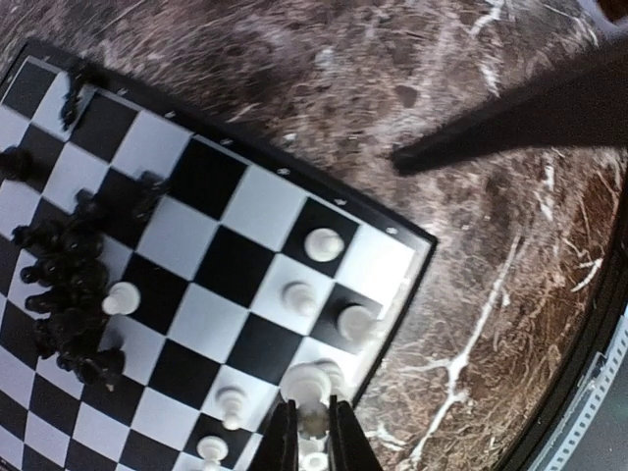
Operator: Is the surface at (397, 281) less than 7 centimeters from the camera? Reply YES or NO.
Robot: NO
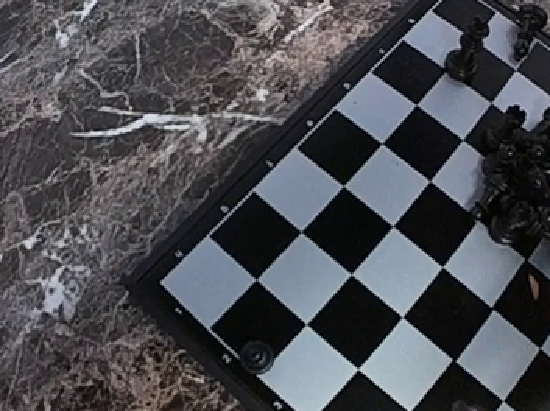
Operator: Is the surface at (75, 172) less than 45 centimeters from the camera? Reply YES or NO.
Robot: YES
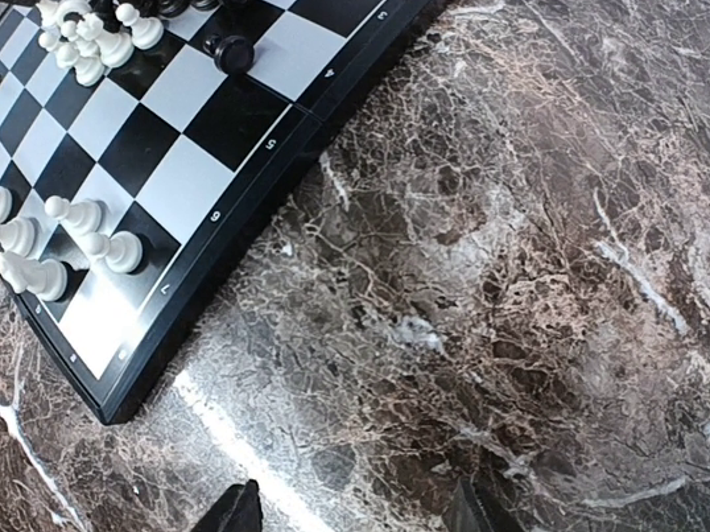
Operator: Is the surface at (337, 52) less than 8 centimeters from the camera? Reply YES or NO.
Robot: NO
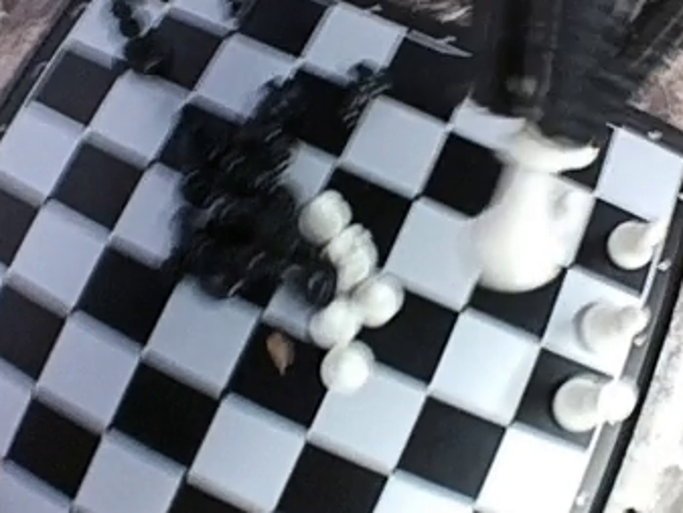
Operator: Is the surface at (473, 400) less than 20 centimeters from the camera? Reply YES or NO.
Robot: NO
